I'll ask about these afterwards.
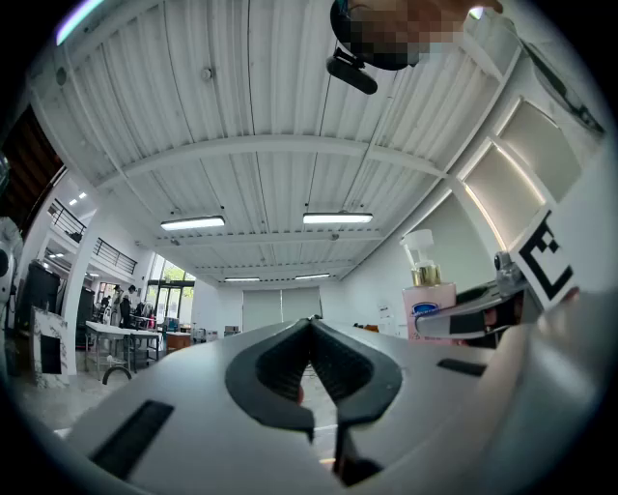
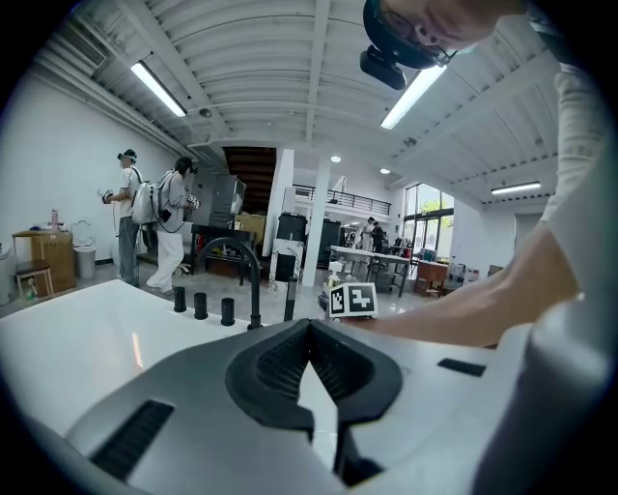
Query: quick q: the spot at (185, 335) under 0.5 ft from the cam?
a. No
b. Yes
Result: a
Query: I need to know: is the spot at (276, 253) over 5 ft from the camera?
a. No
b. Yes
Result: b
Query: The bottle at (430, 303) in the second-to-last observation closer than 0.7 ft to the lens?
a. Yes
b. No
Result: a
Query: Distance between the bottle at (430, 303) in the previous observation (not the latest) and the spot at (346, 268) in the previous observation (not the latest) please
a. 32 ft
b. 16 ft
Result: b
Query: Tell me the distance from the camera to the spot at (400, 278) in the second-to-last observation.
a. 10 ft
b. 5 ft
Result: a
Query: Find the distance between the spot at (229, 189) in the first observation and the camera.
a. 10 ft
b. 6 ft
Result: b
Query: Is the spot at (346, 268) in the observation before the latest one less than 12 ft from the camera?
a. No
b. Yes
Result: a
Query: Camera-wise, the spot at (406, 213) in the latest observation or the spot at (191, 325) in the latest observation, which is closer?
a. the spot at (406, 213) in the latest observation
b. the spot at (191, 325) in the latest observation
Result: b
